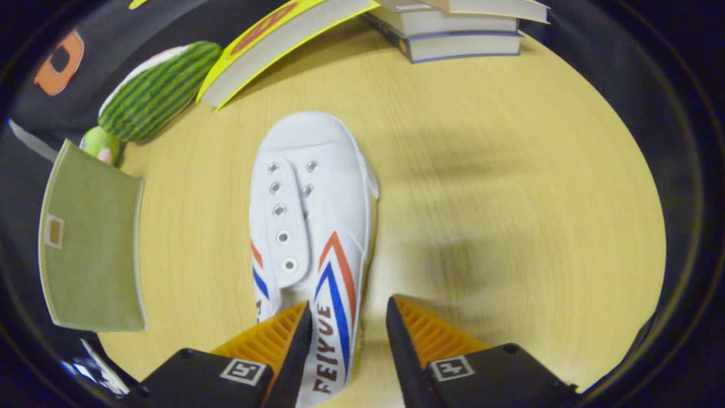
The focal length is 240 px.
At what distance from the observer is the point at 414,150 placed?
17.7cm

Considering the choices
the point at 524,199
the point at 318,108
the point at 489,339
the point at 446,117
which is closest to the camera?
the point at 489,339

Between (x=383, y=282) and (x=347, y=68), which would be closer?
(x=383, y=282)

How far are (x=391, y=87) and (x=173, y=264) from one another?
1.036ft

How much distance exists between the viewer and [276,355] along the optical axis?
0.248 ft

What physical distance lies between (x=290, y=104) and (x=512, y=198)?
0.238 meters

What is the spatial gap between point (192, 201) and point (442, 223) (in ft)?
0.840

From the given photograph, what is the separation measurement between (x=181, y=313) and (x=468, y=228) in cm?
28.7

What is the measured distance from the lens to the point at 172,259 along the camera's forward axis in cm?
19.5

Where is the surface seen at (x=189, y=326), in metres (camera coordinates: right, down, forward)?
(-0.177, 0.147, 0.162)

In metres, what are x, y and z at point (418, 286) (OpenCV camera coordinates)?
(0.037, 0.062, 0.144)

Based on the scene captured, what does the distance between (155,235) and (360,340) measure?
11.08 inches

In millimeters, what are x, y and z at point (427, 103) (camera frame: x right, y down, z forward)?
(60, -103, 190)

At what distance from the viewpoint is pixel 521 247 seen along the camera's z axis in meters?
0.136

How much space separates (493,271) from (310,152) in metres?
0.154

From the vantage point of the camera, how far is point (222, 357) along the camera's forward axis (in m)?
0.060

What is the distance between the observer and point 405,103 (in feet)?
0.639

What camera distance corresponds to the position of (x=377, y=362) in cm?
13.1

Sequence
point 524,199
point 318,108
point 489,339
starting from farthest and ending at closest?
point 318,108 > point 524,199 > point 489,339

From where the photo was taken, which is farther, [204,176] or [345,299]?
[204,176]

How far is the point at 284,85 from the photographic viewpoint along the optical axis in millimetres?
249

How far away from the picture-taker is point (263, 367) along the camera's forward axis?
2.34 inches

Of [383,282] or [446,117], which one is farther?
[446,117]
